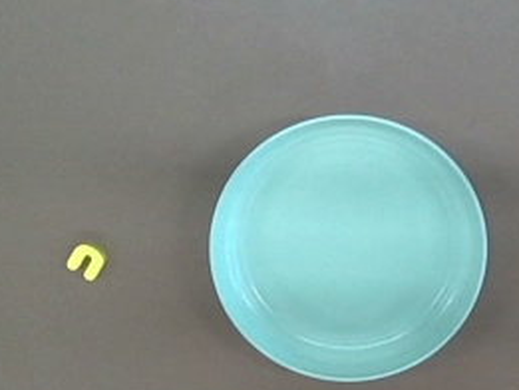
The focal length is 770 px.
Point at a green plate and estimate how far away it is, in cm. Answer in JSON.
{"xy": [348, 247], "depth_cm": 57.2}
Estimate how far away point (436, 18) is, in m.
0.531
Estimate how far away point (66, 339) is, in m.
0.593
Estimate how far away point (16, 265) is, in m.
0.576
